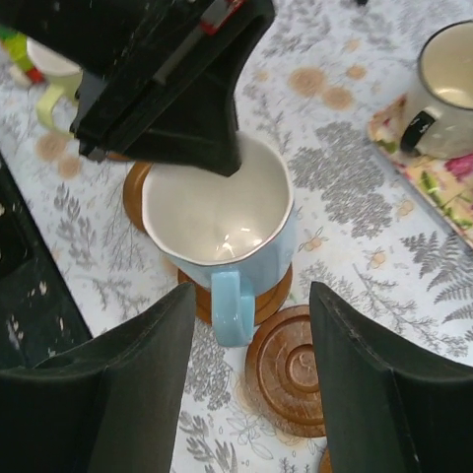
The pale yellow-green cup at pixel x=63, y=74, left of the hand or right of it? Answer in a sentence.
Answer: For alignment with the pale yellow-green cup at pixel x=63, y=74, the direction of travel is left.
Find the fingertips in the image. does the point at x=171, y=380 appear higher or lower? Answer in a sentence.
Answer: In the image, the point at x=171, y=380 appears lower than the fingertips.
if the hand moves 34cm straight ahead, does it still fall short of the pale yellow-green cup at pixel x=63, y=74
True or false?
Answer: False
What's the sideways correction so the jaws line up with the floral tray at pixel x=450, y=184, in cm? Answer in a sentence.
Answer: Measured left/right from the fingertips, the floral tray at pixel x=450, y=184 sits 18.9cm to the right.
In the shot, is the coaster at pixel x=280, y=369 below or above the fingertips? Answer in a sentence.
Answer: In the shot, the coaster at pixel x=280, y=369 is below the fingertips.
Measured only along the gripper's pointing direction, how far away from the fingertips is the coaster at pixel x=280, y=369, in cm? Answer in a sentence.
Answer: Depth-wise, along the approach, the coaster at pixel x=280, y=369 lies in front of the fingers by 5.0cm.
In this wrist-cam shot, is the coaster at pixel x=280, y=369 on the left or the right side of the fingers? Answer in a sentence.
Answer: In the photo, the coaster at pixel x=280, y=369 is found to the right of the gripper.
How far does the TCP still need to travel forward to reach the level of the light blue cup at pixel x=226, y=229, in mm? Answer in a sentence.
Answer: The forward offset of the light blue cup at pixel x=226, y=229 from the gripper's fingertips along the gripper's pointing direction is 93mm.
